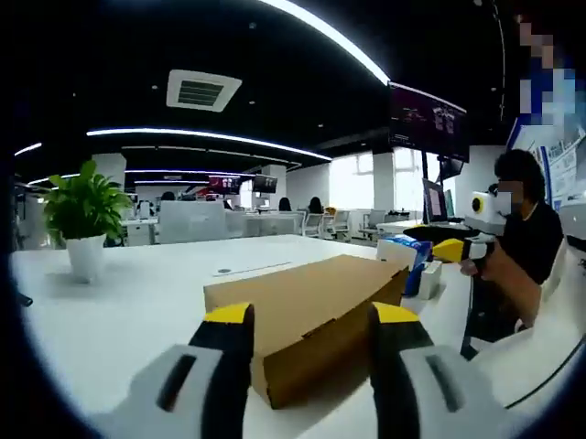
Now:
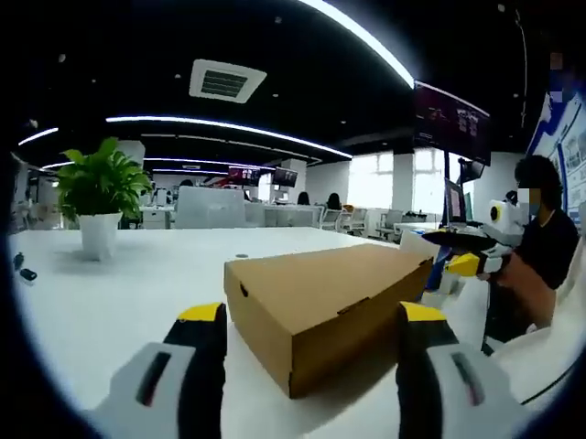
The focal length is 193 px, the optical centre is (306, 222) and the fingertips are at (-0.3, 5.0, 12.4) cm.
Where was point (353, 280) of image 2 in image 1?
[331, 293]
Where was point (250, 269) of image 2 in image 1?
[227, 292]
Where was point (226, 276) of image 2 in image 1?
[206, 300]
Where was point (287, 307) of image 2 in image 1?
[265, 328]
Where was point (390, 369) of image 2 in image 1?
[368, 374]
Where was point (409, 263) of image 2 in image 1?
[384, 275]
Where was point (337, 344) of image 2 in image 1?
[315, 356]
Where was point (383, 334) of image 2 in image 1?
[360, 339]
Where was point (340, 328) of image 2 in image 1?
[310, 345]
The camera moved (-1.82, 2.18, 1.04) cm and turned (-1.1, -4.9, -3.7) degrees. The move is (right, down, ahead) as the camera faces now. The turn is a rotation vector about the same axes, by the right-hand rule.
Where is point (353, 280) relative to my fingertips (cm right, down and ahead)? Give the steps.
Match in image 1: (331, 293)
Lens distortion: too large to triangulate
Depth by eye ≈ 19.7 cm
Right of the camera ≈ 5.1 cm
Down from the camera ≈ 6.3 cm
From the fingertips = (right, down, depth) − fingertips = (5.1, 6.3, 19.7) − (-0.3, 5.0, 12.4) = (5.4, 1.3, 7.3) cm
Between the fingers? no
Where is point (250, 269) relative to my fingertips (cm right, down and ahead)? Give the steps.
Match in image 1: (227, 292)
Lens distortion: too large to triangulate
Depth by eye ≈ 21.1 cm
Right of the camera ≈ -6.5 cm
Down from the camera ≈ 5.4 cm
From the fingertips = (right, down, depth) − fingertips = (-6.5, 5.4, 21.1) − (-0.3, 5.0, 12.4) = (-6.2, 0.4, 8.7) cm
Between the fingers? no
